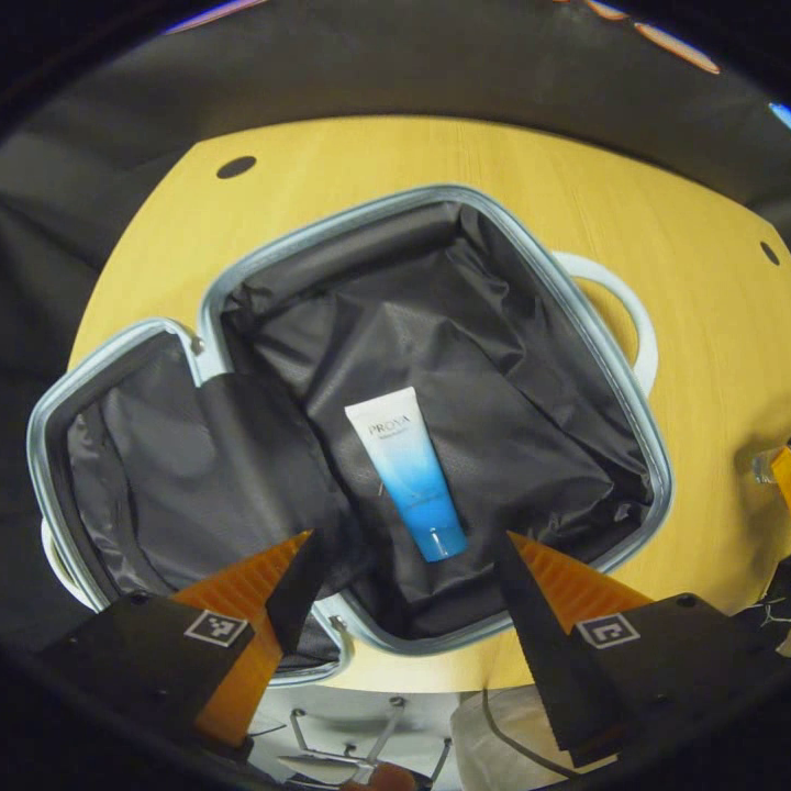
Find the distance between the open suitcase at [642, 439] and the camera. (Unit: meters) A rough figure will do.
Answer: About 0.18 meters.
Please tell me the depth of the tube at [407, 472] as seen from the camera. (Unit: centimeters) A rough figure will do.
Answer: About 22 centimeters.
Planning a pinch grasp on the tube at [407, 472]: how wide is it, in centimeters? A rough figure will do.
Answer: About 4 centimeters.
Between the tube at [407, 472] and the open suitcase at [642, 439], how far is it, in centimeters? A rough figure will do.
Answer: About 15 centimeters.
